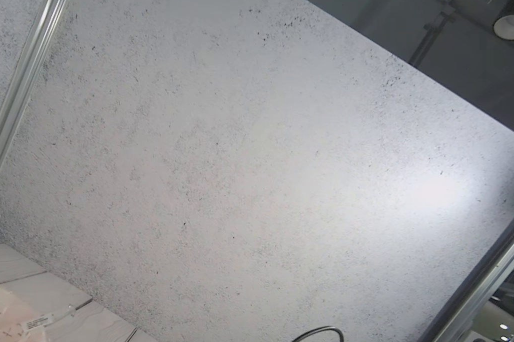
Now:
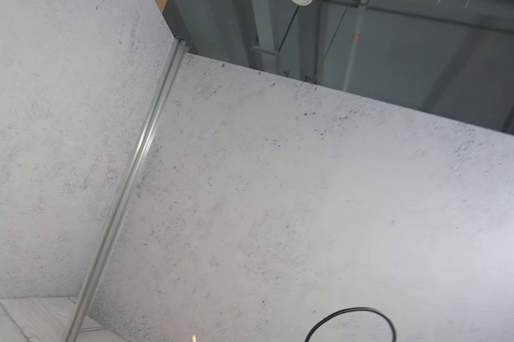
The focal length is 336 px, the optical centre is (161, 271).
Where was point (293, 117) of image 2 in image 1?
[238, 11]
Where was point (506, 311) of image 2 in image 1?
[391, 246]
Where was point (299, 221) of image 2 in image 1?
[229, 139]
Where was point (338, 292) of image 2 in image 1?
[256, 218]
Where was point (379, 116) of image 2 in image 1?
[324, 30]
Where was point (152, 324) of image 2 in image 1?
[60, 240]
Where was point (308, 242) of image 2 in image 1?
[235, 163]
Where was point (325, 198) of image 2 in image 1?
[258, 116]
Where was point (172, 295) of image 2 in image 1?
[85, 208]
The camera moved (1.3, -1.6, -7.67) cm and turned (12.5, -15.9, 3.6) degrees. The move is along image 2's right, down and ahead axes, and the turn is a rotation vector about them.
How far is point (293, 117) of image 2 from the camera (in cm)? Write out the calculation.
Match in image 1: (238, 11)
Lens distortion: small, but non-square pixels can throw off triangulation
Estimated depth ≈ 74.9 cm
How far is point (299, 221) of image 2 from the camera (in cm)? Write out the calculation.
Match in image 1: (229, 139)
Lens distortion: small, but non-square pixels can throw off triangulation
Estimated depth ≈ 74.7 cm
